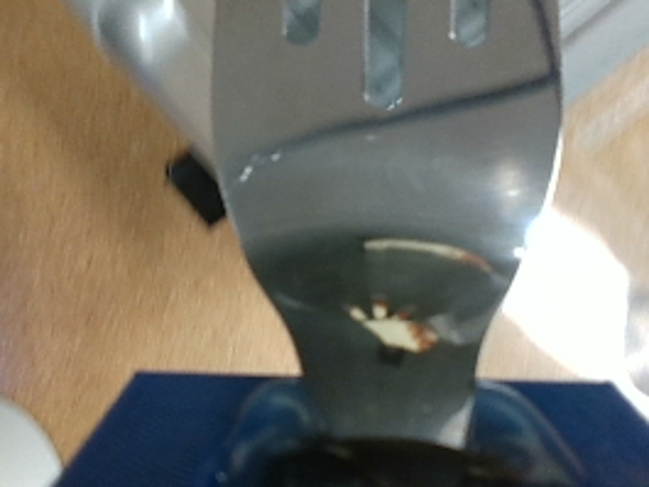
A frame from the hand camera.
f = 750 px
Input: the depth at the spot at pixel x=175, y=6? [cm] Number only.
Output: 18.6
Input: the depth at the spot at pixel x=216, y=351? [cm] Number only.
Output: 40.9
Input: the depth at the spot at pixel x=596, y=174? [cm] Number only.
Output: 40.4
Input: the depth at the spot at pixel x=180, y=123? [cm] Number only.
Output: 21.0
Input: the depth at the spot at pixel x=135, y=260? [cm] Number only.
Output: 42.6
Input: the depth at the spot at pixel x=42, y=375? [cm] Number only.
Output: 41.9
